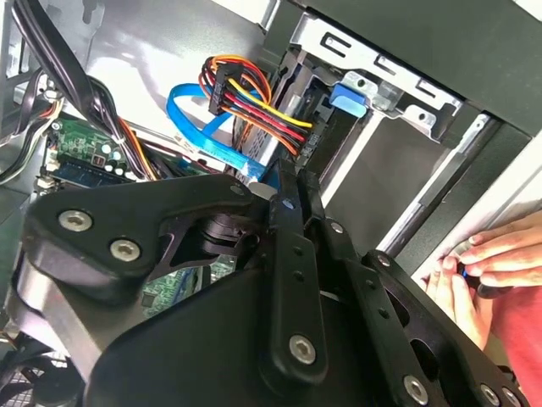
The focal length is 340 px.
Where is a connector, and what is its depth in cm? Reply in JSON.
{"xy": [229, 71], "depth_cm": 15.2}
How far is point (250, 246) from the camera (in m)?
0.118
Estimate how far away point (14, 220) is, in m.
0.315
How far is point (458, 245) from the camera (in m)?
0.423
